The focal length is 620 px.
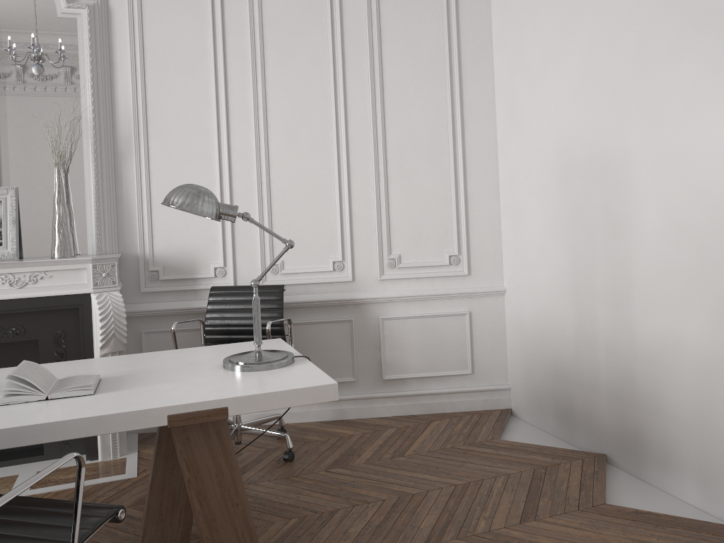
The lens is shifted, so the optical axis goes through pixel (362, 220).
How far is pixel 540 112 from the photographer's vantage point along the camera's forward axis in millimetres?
3658

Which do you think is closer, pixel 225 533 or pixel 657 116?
pixel 225 533

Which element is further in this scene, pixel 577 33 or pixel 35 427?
pixel 577 33

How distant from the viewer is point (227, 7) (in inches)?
158

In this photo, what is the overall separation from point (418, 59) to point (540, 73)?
2.71 ft

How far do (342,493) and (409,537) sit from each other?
1.71ft

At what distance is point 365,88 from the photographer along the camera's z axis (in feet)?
13.3

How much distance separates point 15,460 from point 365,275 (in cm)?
226

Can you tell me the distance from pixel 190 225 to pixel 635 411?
2.75 meters

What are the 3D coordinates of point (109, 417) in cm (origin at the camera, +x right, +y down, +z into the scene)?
(-74, 58, 183)

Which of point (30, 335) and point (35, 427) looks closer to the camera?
point (35, 427)

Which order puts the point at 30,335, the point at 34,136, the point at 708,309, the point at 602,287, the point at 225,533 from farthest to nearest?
1. the point at 34,136
2. the point at 30,335
3. the point at 602,287
4. the point at 708,309
5. the point at 225,533

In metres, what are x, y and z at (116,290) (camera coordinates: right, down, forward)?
(-1.41, 0.40, 3.57)

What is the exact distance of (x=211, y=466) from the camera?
200cm

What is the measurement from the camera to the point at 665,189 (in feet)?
9.22

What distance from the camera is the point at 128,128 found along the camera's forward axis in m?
3.96

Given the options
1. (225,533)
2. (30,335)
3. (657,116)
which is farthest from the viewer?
(30,335)

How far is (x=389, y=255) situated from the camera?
4.06m

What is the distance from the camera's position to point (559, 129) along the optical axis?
350cm

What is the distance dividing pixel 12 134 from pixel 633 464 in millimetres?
3883

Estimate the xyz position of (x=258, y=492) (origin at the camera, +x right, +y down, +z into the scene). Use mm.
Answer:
(-496, 1301, 2993)

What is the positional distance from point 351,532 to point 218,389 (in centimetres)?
100

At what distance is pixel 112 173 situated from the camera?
3.94 m
